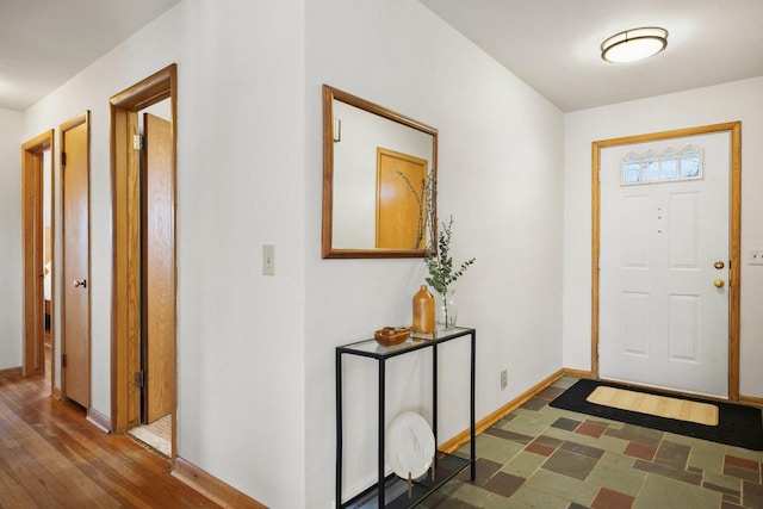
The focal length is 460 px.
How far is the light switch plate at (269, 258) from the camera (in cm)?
186.1
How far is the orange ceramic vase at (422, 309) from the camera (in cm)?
213.3
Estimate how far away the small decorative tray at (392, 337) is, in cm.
189.9
